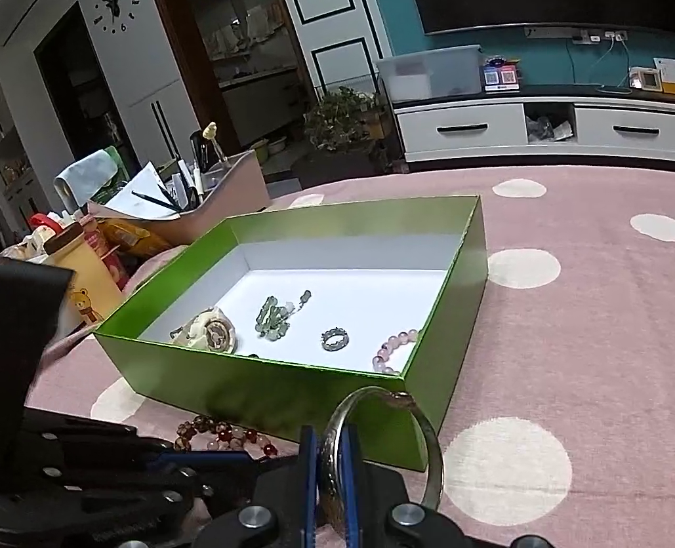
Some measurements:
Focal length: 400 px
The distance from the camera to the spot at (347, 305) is 351 mm.
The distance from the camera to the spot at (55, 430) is 144 mm.
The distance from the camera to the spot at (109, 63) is 2504 mm.
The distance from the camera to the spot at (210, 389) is 241 mm.
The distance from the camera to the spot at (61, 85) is 3015 mm.
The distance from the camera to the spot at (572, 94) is 1443 mm.
